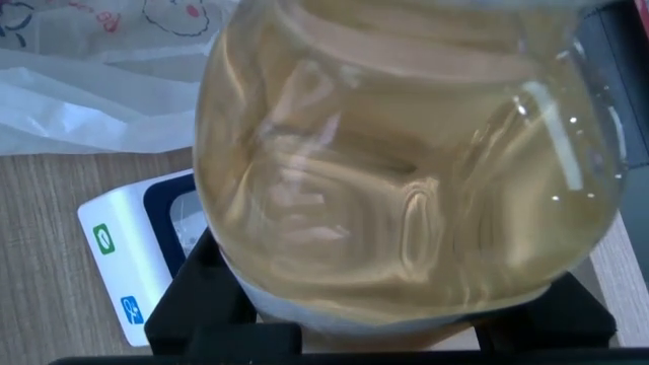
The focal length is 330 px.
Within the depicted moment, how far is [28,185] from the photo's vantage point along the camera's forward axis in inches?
7.72

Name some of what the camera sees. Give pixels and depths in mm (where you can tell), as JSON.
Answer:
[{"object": "bottle", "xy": [407, 161]}, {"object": "scanner", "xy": [142, 252], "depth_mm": 186}]

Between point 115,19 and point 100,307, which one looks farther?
point 115,19

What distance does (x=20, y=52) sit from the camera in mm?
204

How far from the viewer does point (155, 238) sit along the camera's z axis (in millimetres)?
191

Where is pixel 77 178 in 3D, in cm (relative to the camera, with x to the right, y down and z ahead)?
(-16.3, -0.1, 21.7)

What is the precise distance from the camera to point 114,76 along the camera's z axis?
240 millimetres

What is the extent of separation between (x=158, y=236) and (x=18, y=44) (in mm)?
153

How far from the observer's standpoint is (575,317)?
0.07 meters

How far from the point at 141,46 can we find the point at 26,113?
0.15 meters

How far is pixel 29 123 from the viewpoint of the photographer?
0.485 ft

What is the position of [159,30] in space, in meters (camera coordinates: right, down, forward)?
(-0.146, -0.133, 0.292)

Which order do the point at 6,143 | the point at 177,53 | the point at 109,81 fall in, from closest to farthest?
the point at 6,143, the point at 109,81, the point at 177,53

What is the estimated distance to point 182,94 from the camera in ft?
0.91

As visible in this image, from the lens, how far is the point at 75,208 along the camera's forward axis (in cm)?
21.1

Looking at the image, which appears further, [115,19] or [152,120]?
[115,19]

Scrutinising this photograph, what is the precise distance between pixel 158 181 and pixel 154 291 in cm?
6.4

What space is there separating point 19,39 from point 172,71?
10.3 centimetres
